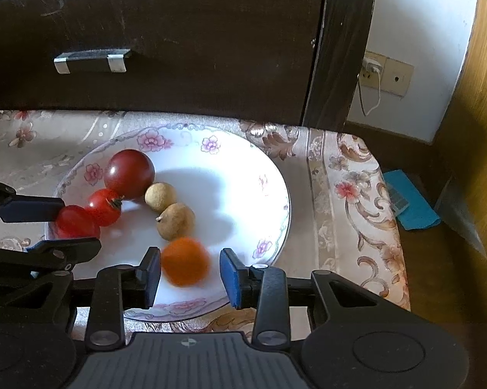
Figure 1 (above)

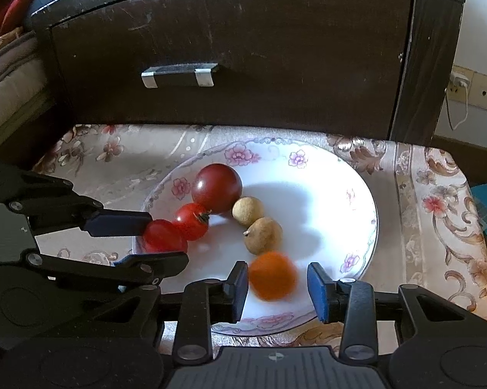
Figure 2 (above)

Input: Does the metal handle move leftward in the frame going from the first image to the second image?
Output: no
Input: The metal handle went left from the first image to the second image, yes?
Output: no
